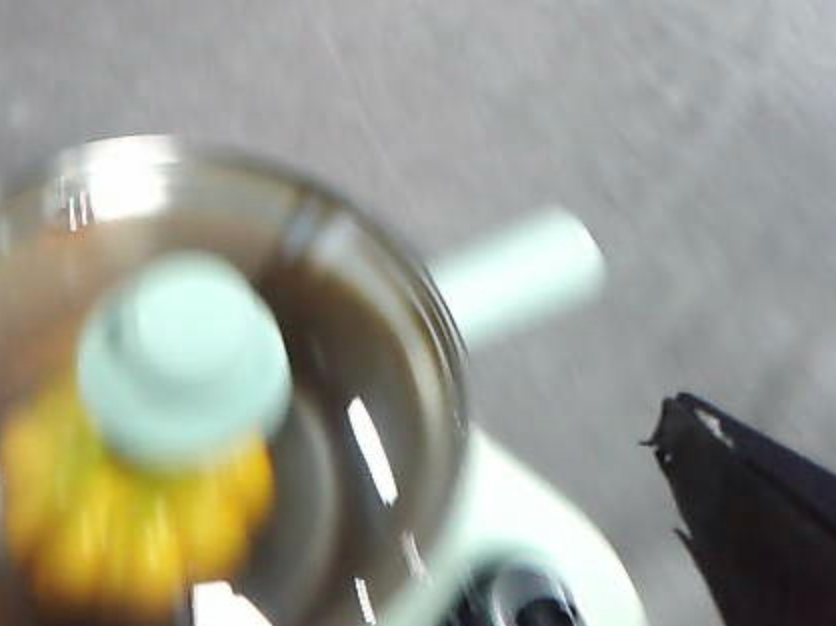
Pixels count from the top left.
Measured left/right from the fingertips, the lid at (205, 359) sits 27mm to the left.
Along where the gripper points, the separation between its tips and the lid at (205, 359) is 67mm.
